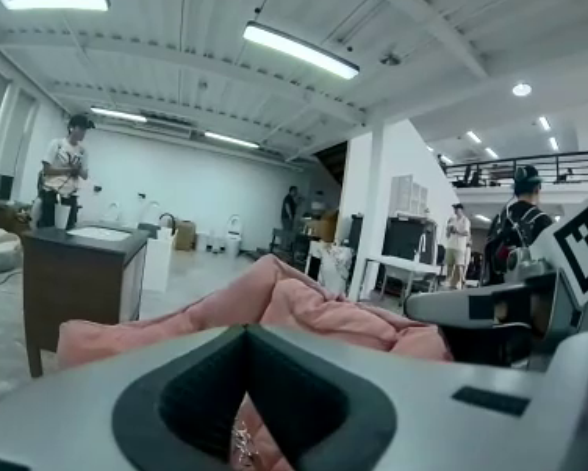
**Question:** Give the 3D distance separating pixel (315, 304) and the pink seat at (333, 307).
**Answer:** About 48 millimeters.

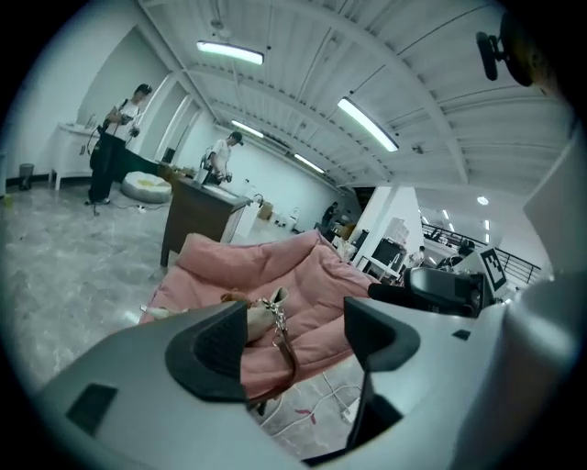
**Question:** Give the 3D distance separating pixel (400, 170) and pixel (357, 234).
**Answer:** About 2008 millimeters.

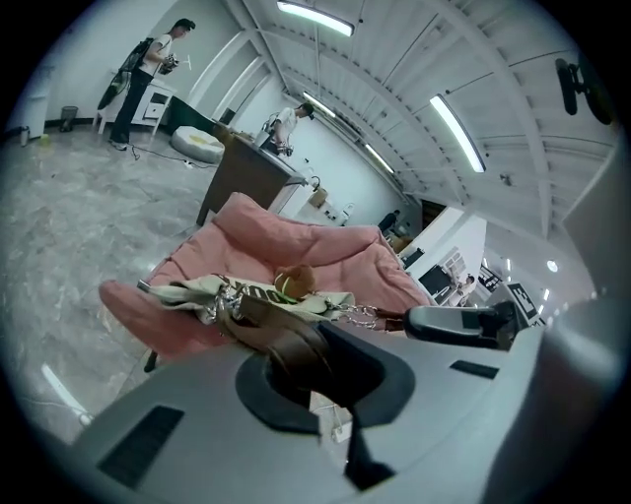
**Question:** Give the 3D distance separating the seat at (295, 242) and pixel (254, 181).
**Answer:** About 554 millimeters.

